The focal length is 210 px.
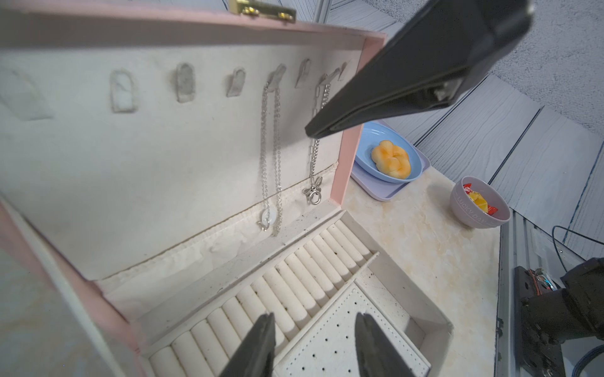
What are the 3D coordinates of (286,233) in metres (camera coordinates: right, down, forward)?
(-0.024, 0.034, 0.224)

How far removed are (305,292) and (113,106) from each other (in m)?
0.19

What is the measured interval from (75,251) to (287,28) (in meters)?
0.14

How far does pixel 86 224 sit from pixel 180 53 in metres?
0.08

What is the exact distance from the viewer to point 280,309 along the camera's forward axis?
0.628 ft

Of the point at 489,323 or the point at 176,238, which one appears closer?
the point at 176,238

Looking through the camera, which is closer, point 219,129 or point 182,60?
point 182,60

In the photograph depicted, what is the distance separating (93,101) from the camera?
2.98 inches

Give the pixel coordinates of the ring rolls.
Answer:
[294,287]

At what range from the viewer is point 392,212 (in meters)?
0.41

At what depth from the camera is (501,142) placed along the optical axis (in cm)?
52.3

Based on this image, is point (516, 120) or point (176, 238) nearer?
point (176, 238)

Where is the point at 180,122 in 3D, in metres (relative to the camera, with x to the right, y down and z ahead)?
(-0.062, -0.035, 0.101)

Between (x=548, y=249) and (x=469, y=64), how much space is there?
703 mm

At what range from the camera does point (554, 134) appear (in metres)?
0.47

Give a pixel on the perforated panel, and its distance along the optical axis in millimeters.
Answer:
(343, 336), 190 millimeters

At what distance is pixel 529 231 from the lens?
0.52 meters

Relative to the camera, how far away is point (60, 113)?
0.236 ft

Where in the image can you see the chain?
[314,160]

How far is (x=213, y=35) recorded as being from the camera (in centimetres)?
8.7
